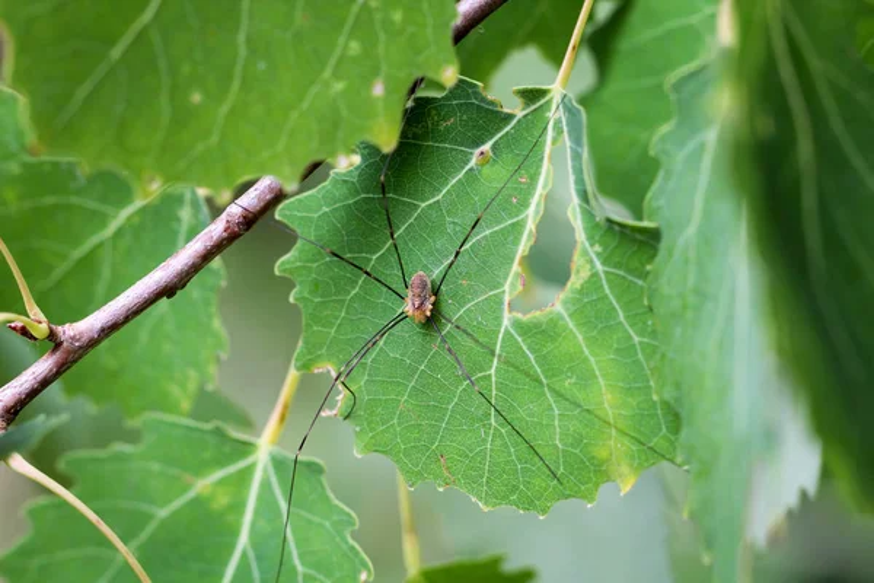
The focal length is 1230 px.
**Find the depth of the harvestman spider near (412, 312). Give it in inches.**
Approx. 5.6 in

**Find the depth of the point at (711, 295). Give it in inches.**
Approx. 5.3 in

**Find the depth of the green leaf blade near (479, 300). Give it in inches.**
Approx. 5.6 in

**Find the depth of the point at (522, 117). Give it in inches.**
Approx. 5.4 in

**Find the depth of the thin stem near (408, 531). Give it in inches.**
Approx. 6.6 in

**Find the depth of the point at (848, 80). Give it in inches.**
Approx. 4.2 in

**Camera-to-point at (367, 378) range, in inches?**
Approx. 5.6 in

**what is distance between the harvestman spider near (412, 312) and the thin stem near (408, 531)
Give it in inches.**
Approx. 1.6 in

